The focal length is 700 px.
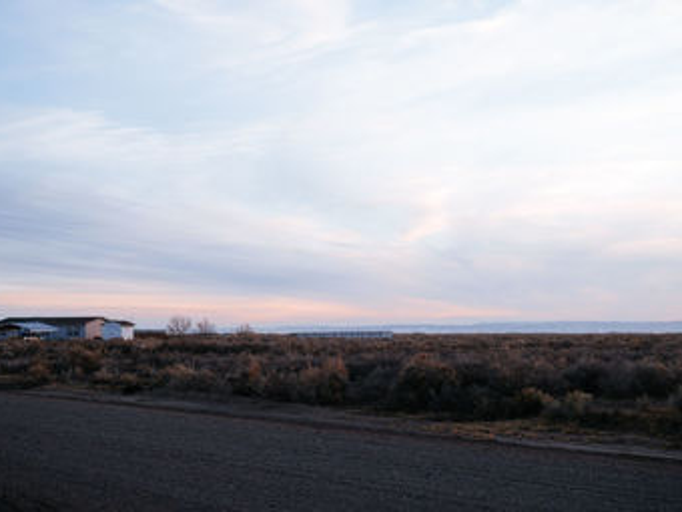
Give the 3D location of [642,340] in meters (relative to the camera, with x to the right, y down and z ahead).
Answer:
(24.94, 7.00, 59.42)

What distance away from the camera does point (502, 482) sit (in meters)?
9.08

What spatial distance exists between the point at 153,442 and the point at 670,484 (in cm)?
798

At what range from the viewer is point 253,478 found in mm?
9178

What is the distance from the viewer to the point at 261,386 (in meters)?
21.2

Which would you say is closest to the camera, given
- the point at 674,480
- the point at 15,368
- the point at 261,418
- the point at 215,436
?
the point at 674,480

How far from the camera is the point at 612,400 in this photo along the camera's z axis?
18.9 meters

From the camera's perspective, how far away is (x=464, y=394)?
1825 centimetres

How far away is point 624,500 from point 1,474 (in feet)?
26.0

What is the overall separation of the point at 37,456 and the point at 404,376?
37.8 feet

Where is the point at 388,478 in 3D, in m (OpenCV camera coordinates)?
(0.61, 2.95, 9.29)

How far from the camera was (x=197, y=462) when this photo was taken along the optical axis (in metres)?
10.2

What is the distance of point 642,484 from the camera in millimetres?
9127

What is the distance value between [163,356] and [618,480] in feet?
107

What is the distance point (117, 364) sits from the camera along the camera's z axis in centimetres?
3277

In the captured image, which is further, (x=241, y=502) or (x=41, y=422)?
(x=41, y=422)

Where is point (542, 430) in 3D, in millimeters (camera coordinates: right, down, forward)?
(4054, 3530, 14372)

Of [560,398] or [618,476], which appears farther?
[560,398]

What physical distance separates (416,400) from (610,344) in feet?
127

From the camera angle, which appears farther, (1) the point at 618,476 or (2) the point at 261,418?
(2) the point at 261,418

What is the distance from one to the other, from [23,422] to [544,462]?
34.3ft

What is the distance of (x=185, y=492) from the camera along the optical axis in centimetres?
831

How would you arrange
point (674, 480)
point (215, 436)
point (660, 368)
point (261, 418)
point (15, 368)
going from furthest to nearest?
point (15, 368), point (660, 368), point (261, 418), point (215, 436), point (674, 480)
